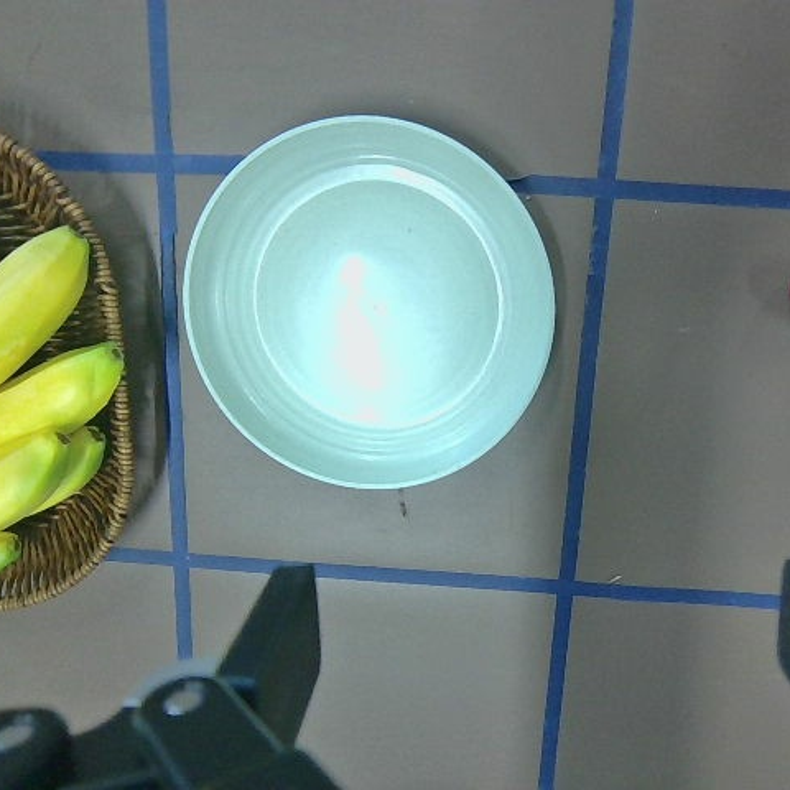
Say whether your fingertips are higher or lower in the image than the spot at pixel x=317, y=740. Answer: Higher.
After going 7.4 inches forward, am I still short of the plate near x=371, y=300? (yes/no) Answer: Yes.
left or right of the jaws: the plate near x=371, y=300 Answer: Left.
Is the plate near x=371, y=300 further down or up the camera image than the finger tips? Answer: Up.
